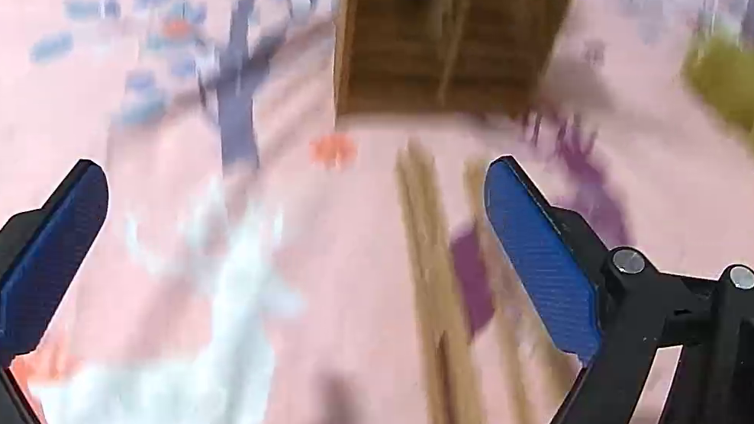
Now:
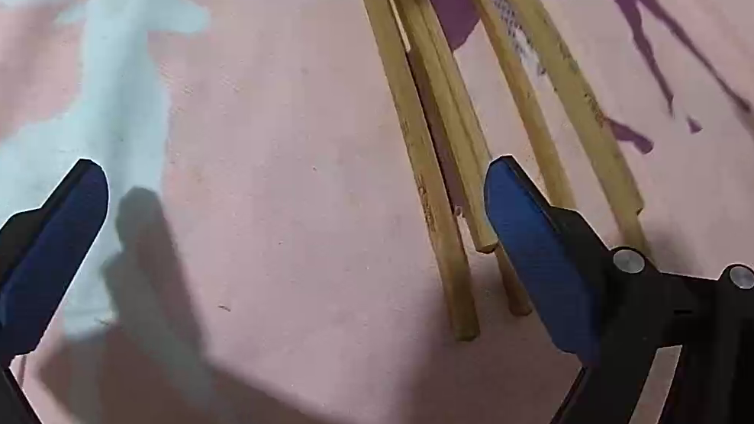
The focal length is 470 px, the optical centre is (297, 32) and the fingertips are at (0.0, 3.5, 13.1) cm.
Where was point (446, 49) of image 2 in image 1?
[467, 343]
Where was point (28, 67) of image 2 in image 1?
[168, 319]
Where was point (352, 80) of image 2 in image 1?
[398, 361]
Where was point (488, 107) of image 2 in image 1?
[488, 380]
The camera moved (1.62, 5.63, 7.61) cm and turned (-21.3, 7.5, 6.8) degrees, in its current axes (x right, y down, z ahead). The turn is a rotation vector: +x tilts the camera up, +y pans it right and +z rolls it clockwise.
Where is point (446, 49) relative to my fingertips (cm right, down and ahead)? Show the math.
Same point in image 1: (467, 343)
Lens distortion: too large to triangulate
Depth ≈ 15.0 cm
Right of the camera ≈ 4.9 cm
Down from the camera ≈ 0.6 cm
Offset = (right, down, depth) − fingertips = (4.9, 0.6, 15.0) − (0.0, 3.5, 13.1) = (4.9, -2.9, 1.9) cm
Between the fingers? no
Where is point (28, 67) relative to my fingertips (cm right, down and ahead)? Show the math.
Same point in image 1: (168, 319)
Lens distortion: too large to triangulate
Depth ≈ 14.0 cm
Right of the camera ≈ -9.1 cm
Down from the camera ≈ 1.2 cm
Offset = (right, down, depth) − fingertips = (-9.1, 1.2, 14.0) − (0.0, 3.5, 13.1) = (-9.1, -2.3, 0.9) cm
Between the fingers? no
